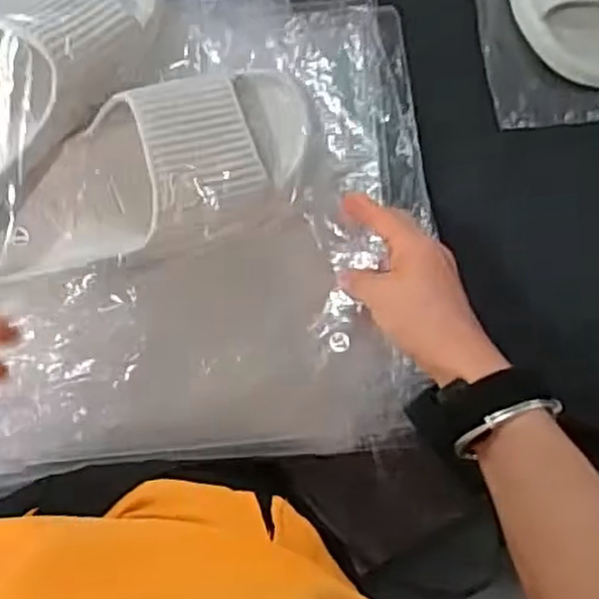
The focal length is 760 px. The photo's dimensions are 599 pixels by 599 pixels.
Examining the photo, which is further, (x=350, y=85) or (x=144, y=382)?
(x=350, y=85)

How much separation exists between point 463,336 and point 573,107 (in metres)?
0.260

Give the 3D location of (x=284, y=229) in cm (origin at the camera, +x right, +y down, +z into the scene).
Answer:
(-1.4, -4.7, 51.2)

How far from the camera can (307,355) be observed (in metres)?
0.528

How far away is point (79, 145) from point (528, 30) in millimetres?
360

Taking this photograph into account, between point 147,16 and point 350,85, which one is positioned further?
point 350,85

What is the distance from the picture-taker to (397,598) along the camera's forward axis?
1072 mm

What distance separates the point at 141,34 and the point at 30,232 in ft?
0.501

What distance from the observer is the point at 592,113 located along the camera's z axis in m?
0.638

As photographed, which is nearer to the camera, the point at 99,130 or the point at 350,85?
the point at 99,130

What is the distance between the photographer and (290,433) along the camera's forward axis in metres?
0.520

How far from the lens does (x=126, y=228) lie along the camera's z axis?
0.495 metres

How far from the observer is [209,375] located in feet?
1.637

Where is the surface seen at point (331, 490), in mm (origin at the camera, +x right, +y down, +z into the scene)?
(35, 267, 1096)

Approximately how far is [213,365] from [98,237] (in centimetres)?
11.4

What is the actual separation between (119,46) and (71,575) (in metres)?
0.352

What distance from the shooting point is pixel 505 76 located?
1.990 ft

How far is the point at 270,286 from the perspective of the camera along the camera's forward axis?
51.4 cm

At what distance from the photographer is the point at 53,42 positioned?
1.408ft

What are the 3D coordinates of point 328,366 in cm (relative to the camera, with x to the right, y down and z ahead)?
(1.5, 4.5, 53.1)

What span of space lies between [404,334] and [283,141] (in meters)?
0.155
